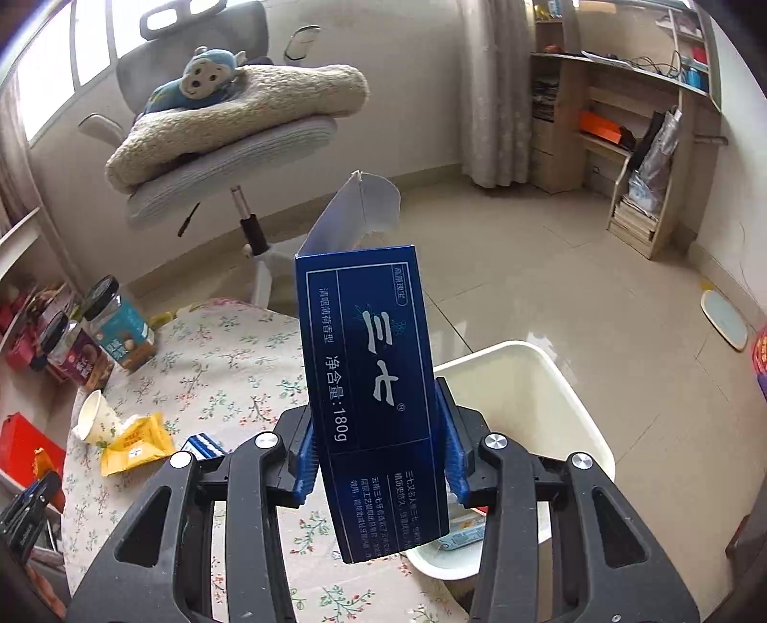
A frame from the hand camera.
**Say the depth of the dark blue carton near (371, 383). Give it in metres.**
About 0.087 m.

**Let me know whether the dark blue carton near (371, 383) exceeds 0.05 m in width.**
No.

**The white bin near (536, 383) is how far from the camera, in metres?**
About 0.329 m.

